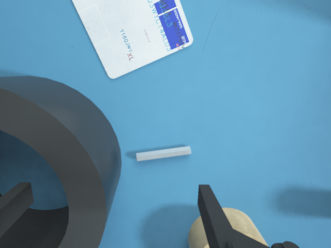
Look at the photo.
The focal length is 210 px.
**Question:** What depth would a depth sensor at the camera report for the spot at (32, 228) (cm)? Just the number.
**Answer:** 12.5

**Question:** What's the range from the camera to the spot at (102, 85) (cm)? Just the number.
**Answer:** 12.3

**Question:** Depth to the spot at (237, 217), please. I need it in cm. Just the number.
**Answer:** 14.2

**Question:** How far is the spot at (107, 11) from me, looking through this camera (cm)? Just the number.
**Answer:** 11.3

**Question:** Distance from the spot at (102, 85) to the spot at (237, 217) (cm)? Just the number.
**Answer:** 12.4

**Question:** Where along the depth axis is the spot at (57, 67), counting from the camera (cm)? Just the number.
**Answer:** 11.9

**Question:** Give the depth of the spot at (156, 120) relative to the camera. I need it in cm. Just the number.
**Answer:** 13.1

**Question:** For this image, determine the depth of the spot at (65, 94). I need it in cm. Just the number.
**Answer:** 10.5

